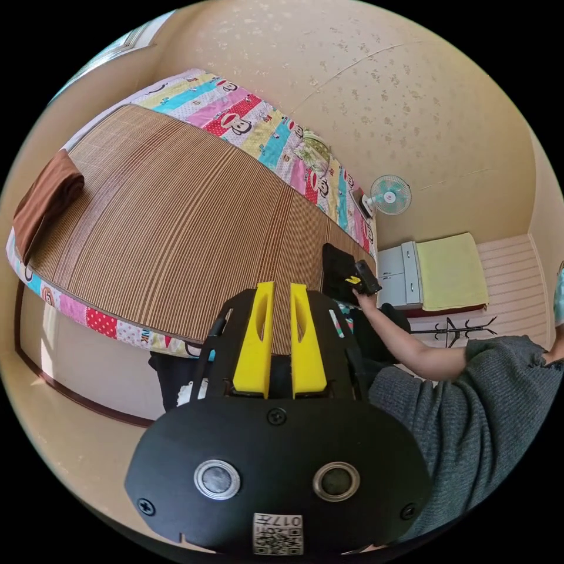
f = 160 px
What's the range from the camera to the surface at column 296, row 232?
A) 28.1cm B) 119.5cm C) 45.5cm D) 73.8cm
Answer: D) 73.8cm
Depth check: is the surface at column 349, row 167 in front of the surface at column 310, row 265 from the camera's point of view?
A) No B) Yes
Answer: A) No
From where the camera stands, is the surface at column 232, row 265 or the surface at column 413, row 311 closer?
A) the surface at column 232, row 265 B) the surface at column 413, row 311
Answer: A) the surface at column 232, row 265
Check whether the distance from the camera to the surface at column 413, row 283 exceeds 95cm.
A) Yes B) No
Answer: A) Yes
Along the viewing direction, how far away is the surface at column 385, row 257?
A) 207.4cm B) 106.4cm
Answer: A) 207.4cm
